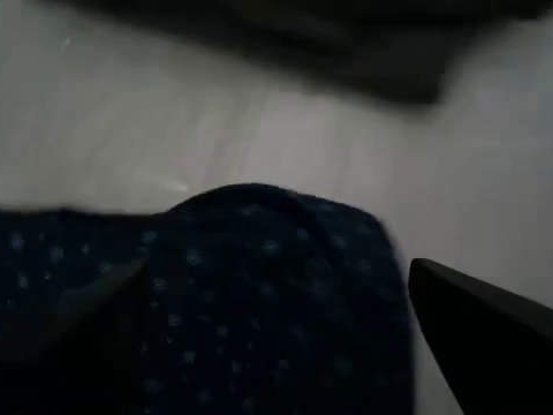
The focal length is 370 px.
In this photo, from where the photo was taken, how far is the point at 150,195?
0.625 ft

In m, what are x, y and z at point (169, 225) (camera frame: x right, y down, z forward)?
(-0.053, 0.009, 0.181)

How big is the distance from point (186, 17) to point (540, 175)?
0.19 metres

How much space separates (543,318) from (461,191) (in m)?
0.12

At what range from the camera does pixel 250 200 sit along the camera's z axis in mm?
180

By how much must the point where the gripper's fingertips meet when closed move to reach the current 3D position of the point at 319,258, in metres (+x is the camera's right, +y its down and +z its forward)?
(0.019, 0.004, 0.063)

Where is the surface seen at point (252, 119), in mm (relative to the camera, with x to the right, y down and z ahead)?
(-13, -45, 193)

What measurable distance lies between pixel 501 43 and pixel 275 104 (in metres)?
0.11

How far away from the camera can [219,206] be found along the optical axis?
181mm

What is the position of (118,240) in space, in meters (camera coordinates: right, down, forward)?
(-0.080, 0.017, 0.182)

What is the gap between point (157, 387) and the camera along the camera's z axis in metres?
0.17

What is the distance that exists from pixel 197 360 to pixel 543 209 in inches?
6.70

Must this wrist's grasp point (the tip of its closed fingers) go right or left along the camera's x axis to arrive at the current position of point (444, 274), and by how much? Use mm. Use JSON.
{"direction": "right", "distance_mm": 40}

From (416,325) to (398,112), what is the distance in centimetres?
10.1

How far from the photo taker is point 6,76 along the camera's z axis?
207mm

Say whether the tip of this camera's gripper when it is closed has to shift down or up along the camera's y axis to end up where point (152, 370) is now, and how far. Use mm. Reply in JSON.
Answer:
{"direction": "down", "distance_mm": 55}

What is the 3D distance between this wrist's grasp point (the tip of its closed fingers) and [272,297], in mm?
65

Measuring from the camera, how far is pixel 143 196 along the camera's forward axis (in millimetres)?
191

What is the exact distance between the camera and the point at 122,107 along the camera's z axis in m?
0.20

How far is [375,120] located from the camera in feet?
0.62

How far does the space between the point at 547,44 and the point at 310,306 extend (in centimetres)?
16.7

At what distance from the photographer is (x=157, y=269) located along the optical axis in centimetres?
17.3
